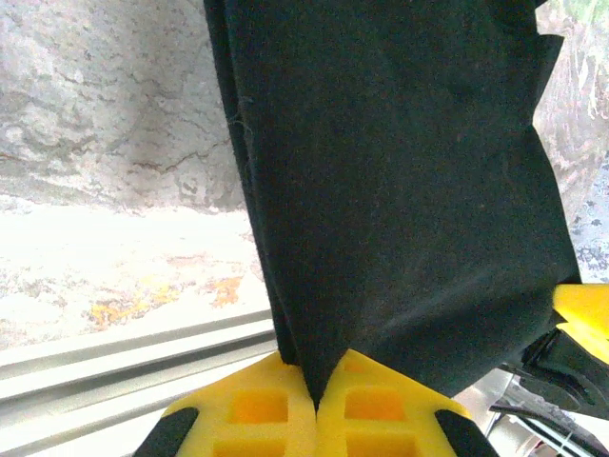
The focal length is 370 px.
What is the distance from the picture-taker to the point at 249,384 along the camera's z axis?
0.072 m

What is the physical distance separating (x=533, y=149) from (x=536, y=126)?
9.1cm

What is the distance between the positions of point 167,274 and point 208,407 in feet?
0.374

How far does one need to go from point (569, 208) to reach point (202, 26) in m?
0.581

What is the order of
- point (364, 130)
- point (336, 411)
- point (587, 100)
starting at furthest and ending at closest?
point (587, 100), point (364, 130), point (336, 411)

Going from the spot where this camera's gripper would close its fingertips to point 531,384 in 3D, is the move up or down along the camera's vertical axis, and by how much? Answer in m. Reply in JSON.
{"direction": "down", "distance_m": 0.126}

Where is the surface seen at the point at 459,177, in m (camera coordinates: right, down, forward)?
(0.091, -0.031, 0.226)

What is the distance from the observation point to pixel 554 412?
0.642m

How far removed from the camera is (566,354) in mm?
357

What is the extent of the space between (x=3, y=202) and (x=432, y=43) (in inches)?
8.25

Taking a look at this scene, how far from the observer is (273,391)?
7.1cm

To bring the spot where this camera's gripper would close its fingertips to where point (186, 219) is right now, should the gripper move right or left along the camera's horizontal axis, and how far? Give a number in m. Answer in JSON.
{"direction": "left", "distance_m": 0.055}

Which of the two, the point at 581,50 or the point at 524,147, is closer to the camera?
the point at 524,147

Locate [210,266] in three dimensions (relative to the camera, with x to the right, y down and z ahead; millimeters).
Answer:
(-47, 18, 180)

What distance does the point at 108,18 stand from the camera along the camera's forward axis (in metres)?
0.118

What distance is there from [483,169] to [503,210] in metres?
0.030

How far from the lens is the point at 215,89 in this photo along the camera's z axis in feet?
0.488

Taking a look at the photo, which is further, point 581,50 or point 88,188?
point 581,50

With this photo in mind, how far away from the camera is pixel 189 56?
138 mm

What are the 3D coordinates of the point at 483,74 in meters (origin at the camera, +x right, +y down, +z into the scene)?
(0.114, -0.101, 0.241)

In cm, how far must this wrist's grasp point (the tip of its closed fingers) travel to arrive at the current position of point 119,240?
9.9

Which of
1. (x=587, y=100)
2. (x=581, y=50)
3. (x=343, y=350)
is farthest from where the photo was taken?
(x=587, y=100)

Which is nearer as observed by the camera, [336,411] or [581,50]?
[336,411]

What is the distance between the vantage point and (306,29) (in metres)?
0.145

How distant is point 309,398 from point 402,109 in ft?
0.526

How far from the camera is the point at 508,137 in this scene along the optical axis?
0.876 feet

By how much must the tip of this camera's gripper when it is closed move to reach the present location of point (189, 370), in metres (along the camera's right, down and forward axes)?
(-0.064, 0.040, 0.103)
